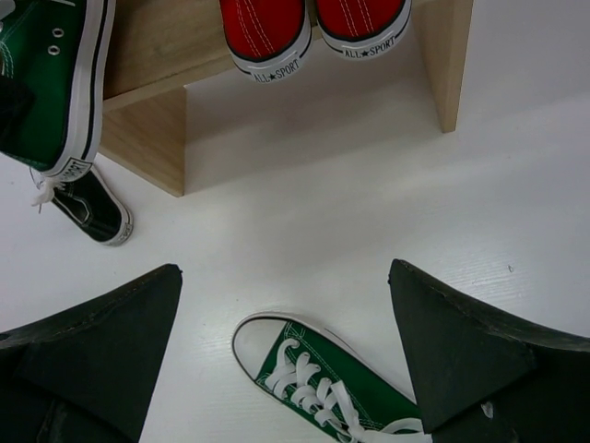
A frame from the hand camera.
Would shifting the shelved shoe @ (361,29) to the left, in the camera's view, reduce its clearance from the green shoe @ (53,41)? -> yes
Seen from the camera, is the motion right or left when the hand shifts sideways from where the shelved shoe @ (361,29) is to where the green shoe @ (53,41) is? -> left
